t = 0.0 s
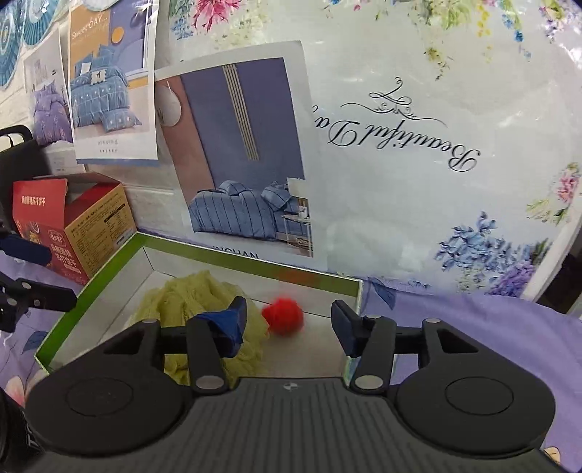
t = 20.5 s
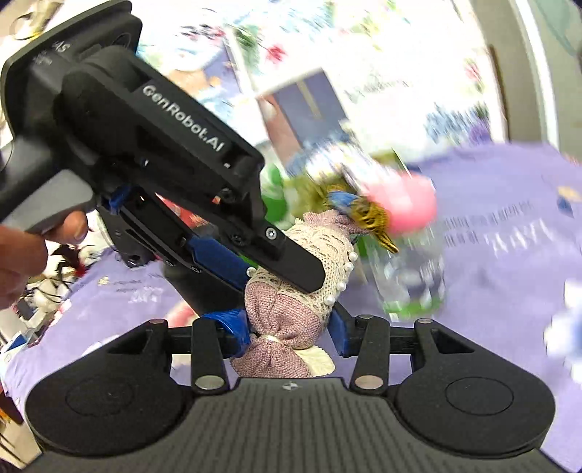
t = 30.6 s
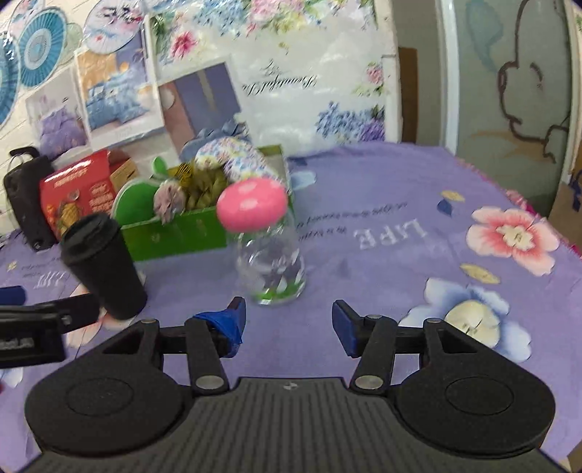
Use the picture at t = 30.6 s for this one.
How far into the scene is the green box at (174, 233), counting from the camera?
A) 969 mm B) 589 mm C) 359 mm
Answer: C) 359 mm
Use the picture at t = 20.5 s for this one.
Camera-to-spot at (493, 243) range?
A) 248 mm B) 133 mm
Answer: A) 248 mm
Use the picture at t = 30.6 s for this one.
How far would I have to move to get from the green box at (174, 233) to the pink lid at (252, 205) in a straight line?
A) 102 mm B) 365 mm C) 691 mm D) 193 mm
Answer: D) 193 mm
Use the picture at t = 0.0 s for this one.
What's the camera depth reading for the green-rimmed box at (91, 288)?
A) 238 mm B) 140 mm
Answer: A) 238 mm
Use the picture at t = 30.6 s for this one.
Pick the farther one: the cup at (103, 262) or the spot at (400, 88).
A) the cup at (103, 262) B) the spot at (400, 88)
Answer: B) the spot at (400, 88)
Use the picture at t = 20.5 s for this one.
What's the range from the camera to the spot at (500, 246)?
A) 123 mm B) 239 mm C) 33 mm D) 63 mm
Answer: B) 239 mm
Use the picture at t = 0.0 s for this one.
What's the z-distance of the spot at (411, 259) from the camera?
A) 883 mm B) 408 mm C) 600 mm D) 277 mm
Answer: D) 277 mm
